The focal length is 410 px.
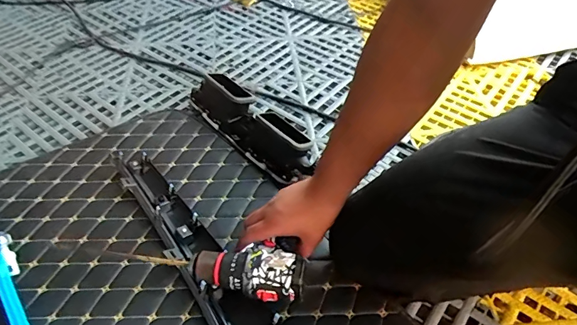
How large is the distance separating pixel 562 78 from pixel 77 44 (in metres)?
1.057

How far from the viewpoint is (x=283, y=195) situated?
21.61 inches

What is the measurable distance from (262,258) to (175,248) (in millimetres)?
144

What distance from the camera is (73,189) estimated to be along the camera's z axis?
699 mm

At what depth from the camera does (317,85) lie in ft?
3.084

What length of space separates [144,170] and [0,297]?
0.276 meters

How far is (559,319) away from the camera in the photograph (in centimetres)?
55.9

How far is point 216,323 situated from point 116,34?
0.880 meters

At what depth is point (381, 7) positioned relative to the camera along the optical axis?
1233mm

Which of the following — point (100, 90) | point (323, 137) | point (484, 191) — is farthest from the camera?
point (100, 90)

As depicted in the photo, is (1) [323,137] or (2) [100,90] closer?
(1) [323,137]

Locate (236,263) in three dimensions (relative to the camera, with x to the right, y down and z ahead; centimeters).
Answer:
(-6.8, 13.1, 52.8)

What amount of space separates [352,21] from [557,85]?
31.08 inches

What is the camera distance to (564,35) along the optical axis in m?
1.047

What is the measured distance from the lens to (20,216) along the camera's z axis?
0.659m

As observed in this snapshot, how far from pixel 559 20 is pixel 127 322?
1.183 metres

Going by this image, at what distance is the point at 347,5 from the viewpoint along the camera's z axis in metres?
1.225

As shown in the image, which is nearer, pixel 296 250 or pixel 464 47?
pixel 464 47

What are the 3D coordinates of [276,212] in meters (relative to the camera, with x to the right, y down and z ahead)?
(-0.016, 0.067, 0.543)

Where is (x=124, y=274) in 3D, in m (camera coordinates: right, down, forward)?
(-0.239, 0.163, 0.592)

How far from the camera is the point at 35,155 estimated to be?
77.3 cm

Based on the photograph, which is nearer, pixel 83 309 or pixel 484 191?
pixel 484 191

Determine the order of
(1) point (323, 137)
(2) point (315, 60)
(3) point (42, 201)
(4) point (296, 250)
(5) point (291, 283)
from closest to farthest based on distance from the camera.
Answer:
(5) point (291, 283)
(4) point (296, 250)
(3) point (42, 201)
(1) point (323, 137)
(2) point (315, 60)
